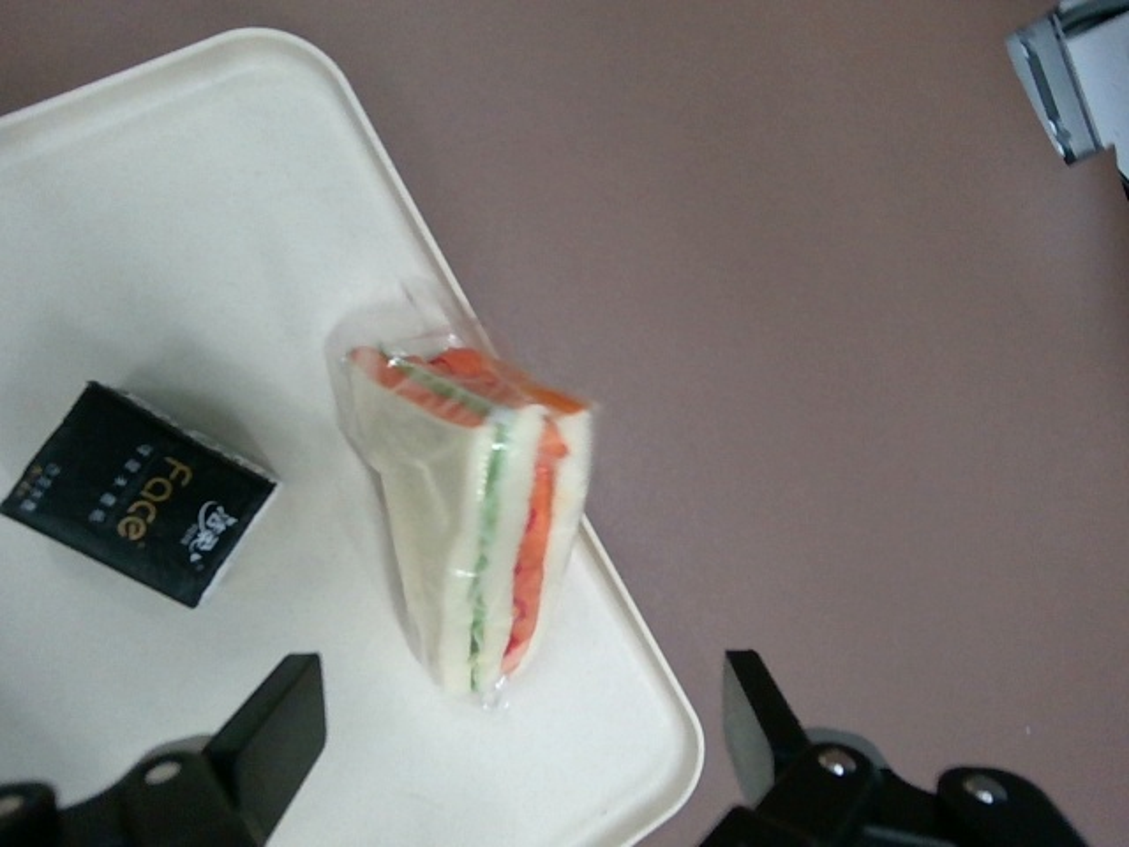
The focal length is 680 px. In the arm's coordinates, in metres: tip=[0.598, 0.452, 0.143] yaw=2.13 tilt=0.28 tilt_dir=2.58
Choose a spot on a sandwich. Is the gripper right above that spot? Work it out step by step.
Sandwich: pixel (475, 523)
Spot straight below the gripper: (487, 579)
Offset right in the image ≈ -0.005 m
Offset up in the image ≈ 0.022 m
Image right, in the arm's axes = (cos(yaw), sin(yaw)) = (cos(2.13), sin(2.13)) = (-0.531, 0.848)
Image up, in the arm's axes = (-sin(yaw), cos(yaw)) = (-0.848, -0.531)
Move = offset right · image right + offset up · image up = -0.005 · (-0.531, 0.848) + 0.022 · (-0.848, -0.531) = (-0.016, -0.016) m
New position = tip + move = (0.598, 0.452) + (-0.016, -0.016) = (0.582, 0.436) m
Length of the move = √((-0.016)² + (-0.016)²) = 0.023 m
Lined up (within 0.02 m)? 0.023 ≥ 0.02, so no
